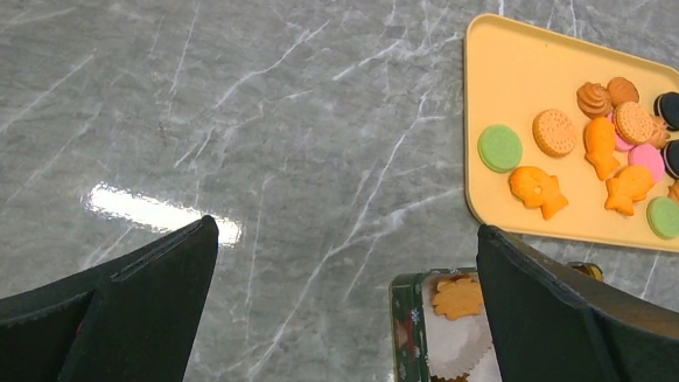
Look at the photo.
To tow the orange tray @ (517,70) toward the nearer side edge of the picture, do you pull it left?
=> No
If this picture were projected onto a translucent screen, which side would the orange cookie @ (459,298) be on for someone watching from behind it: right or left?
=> Left
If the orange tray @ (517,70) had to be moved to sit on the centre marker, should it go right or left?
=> Left
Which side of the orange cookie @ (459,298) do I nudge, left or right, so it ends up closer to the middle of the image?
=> Right
